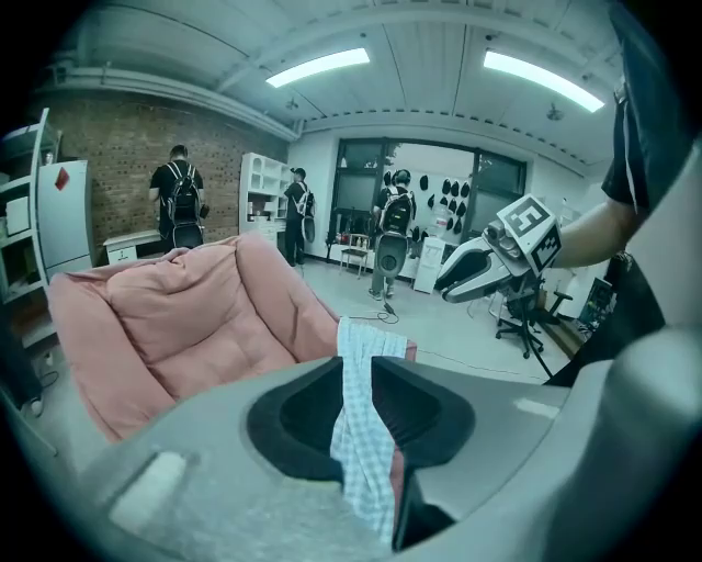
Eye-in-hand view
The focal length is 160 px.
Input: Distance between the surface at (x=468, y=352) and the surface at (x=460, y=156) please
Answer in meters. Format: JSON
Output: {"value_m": 3.03}
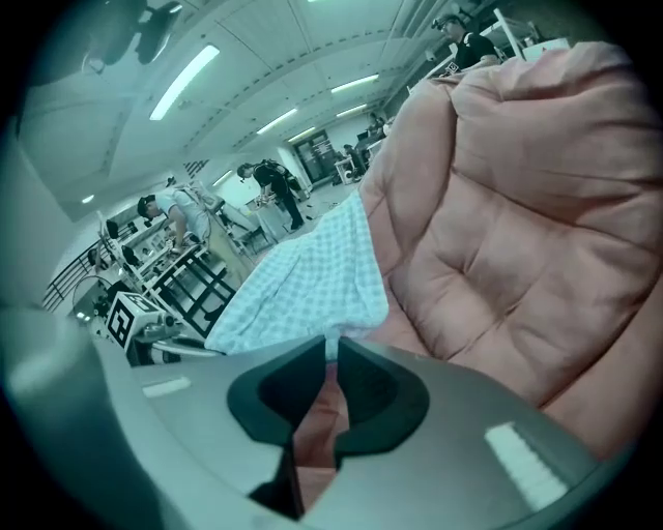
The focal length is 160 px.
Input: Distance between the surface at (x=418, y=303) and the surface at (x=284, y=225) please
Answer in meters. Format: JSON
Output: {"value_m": 2.79}
